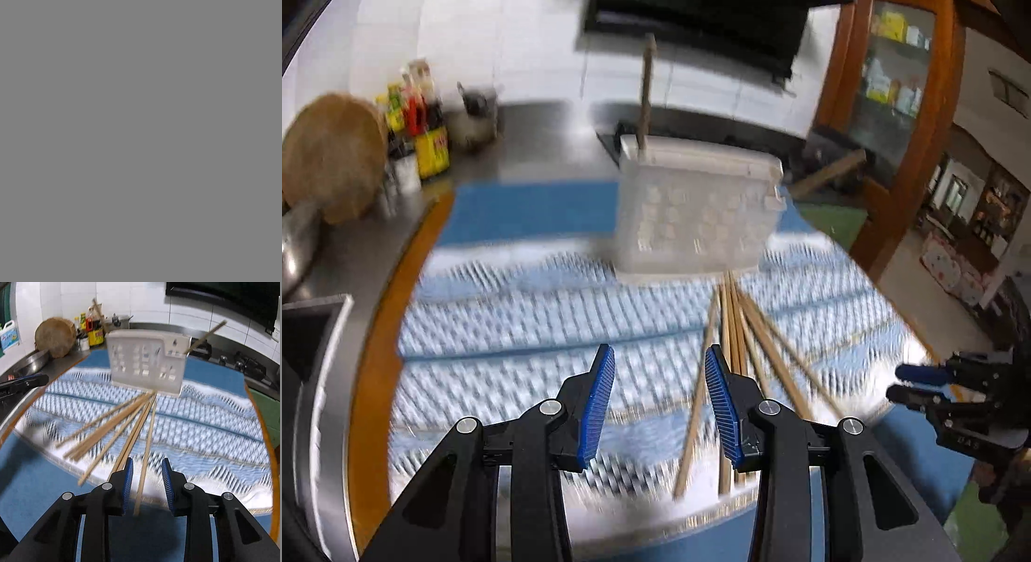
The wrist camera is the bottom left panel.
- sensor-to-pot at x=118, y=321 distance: 0.678 m
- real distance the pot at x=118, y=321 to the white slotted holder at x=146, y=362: 0.680 m
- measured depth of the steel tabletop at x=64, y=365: 0.570 m
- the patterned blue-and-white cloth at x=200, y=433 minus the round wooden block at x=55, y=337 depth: -0.336 m
